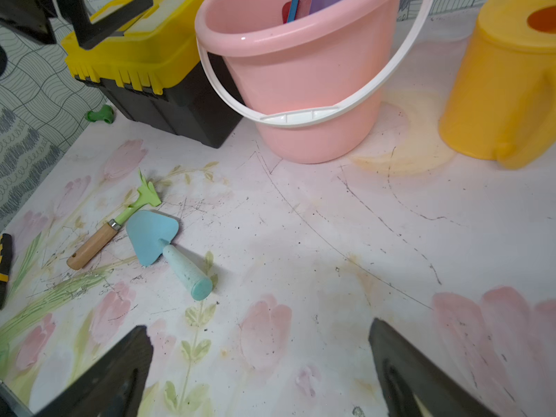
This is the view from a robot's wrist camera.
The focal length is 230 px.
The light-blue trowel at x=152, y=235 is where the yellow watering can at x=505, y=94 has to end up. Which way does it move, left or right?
left
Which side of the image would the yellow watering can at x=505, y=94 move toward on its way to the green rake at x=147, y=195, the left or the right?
left
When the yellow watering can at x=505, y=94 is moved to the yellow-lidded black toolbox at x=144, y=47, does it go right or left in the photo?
left
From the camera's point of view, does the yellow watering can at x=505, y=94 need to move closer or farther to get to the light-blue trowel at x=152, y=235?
farther
